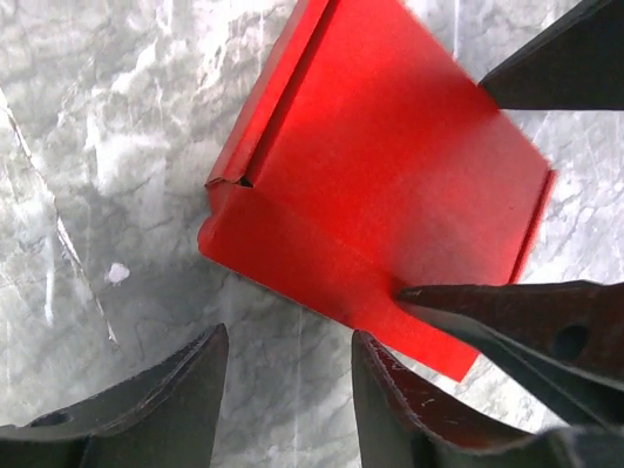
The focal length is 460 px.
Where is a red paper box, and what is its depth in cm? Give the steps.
Pixel: (371, 175)
Edge pixels: (321, 312), (448, 55)
Size in pixels = √((448 − 321)² + (312 − 55)²) = 287 px
Real size ≈ 10.1 cm
Distance = focal length × real size ÷ size in pixels = 460 × 10.1 ÷ 287 = 16.2 cm
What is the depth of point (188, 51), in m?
0.144
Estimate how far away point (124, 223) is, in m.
0.138
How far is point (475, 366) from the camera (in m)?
0.223
